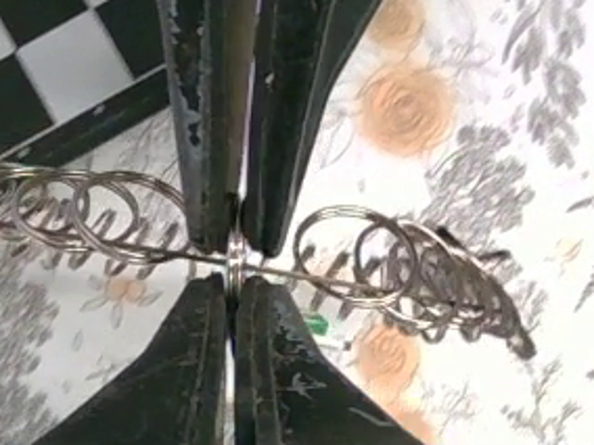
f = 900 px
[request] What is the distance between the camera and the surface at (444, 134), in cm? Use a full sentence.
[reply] The estimated depth of the surface at (444, 134) from the camera is 39.6 cm.
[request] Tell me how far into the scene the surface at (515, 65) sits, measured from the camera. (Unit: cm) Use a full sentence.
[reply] The scene depth at the surface at (515, 65) is 40.0 cm.
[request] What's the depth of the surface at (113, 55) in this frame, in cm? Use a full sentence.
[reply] The camera is separated from the surface at (113, 55) by 36.5 cm.
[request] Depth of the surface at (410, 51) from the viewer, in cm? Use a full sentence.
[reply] Measured from the camera, the surface at (410, 51) is 39.7 cm away.
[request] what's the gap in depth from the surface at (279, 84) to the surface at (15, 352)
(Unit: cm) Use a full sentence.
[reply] From the viewpoint, the surface at (15, 352) is farther than the surface at (279, 84) by approximately 25.7 cm.
